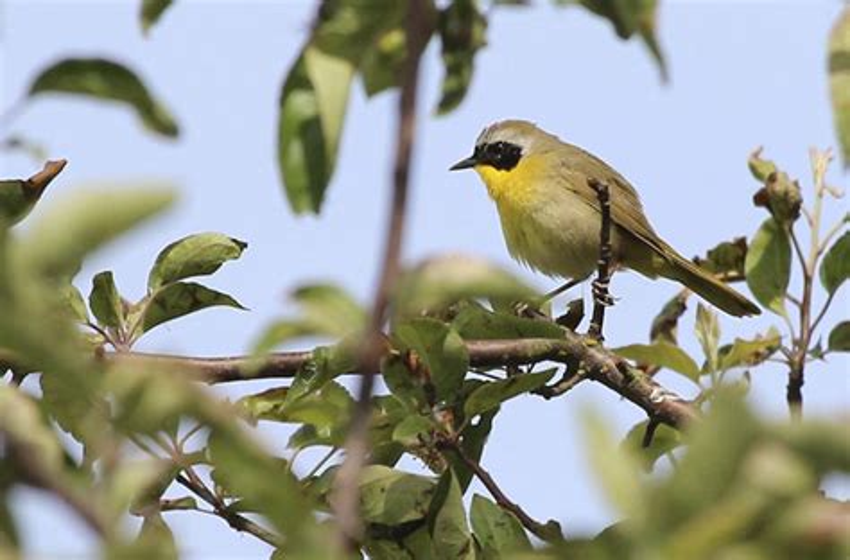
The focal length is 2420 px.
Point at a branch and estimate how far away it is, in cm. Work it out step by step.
Pixel: (479, 358)
Endpoints: (103, 358), (694, 411)
Apparent span = sqrt((694 - 103)**2 + (411 - 358)**2) = 593 px
Physical span ~ 20.5 cm
Depth = focal length * physical span / apparent span = 2420 * 20.5 / 593 = 83.7 cm
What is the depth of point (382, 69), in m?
0.617
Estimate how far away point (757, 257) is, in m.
0.885
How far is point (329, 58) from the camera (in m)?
0.551
